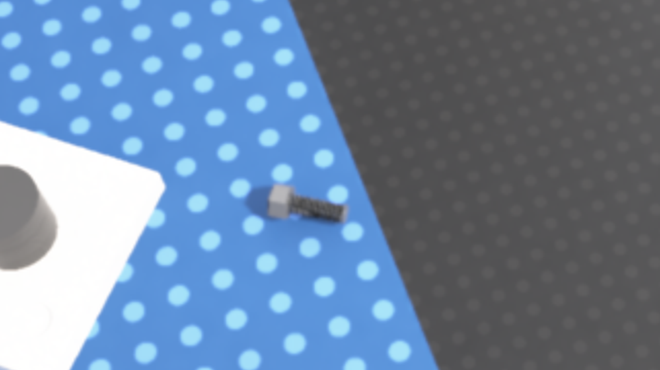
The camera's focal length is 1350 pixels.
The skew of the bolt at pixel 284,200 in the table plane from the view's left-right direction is 16°.
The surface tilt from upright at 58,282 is 90°.
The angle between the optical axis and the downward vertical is 28°.
